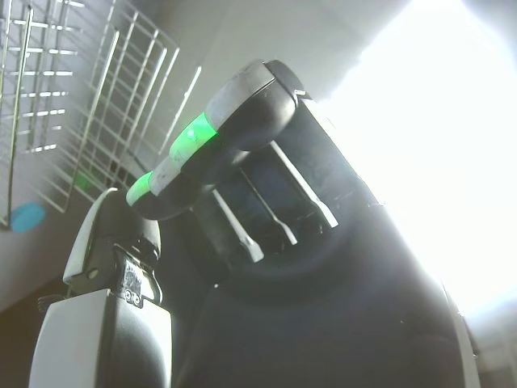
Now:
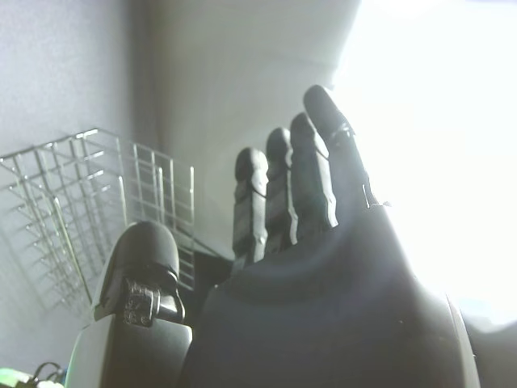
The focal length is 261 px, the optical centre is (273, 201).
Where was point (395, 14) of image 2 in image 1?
[441, 22]
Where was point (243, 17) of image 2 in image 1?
out of view
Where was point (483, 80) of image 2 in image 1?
[479, 118]
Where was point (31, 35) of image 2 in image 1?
out of view
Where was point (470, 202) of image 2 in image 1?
[416, 222]
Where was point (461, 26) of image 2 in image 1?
[486, 61]
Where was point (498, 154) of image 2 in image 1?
[457, 188]
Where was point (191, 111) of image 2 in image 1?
[201, 19]
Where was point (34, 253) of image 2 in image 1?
out of view
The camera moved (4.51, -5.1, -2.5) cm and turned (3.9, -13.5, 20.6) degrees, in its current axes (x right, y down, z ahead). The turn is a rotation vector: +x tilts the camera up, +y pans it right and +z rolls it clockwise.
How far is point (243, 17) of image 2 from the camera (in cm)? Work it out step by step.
Match in image 1: out of view, so can't triangulate
Depth ~ 36.7 cm
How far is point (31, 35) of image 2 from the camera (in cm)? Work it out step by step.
Match in image 1: out of view, so can't triangulate
Depth ~ 24.2 cm
